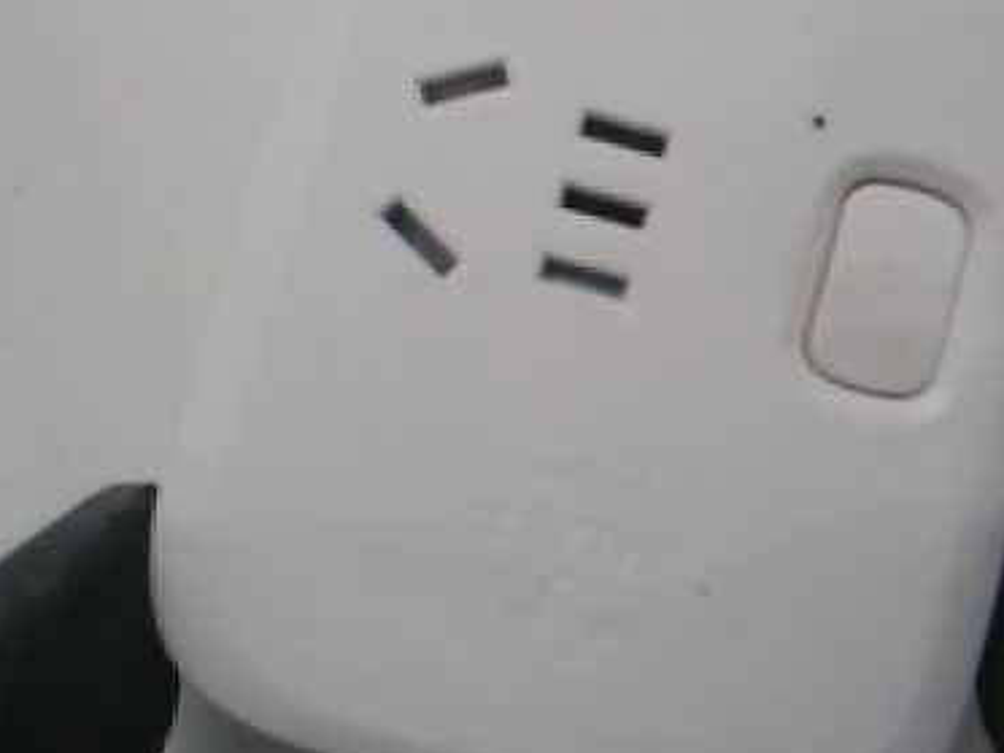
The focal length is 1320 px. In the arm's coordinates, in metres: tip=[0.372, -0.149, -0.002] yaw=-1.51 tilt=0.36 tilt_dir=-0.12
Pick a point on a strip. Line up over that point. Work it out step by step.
Strip: pixel (627, 503)
Where the gripper would land: (588, 631)
Gap right in the picture ≈ 0.002 m
Gap up in the picture ≈ 0.013 m
Picture right, in the arm's axes = (cos(yaw), sin(yaw)) = (cos(-1.51), sin(-1.51)) = (0.061, -0.998)
Picture up, in the arm's axes = (-sin(yaw), cos(yaw)) = (0.998, 0.061)
Move = gap right × picture right + gap up × picture up = 0.002 × (0.061, -0.998) + 0.013 × (0.998, 0.061) = (0.013, -0.001) m
Goal = tip + move = (0.372, -0.149) + (0.013, -0.001) = (0.385, -0.150) m
Length of the move = √(0.013² + (-0.001)²) = 0.013 m
Lined up already (within 0.02 m)? 0.013 < 0.02, so yes
